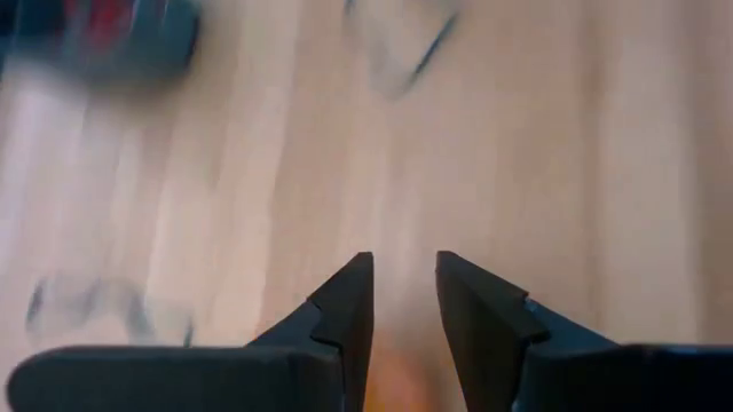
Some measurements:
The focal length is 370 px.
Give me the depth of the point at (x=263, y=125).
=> 26.1 cm
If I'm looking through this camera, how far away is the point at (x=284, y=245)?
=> 23.9 cm
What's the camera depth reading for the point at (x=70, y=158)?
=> 30.2 cm
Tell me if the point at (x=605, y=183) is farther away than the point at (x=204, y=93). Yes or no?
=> no
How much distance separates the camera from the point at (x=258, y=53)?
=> 27.5 cm
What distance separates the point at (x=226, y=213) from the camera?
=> 25.5 cm
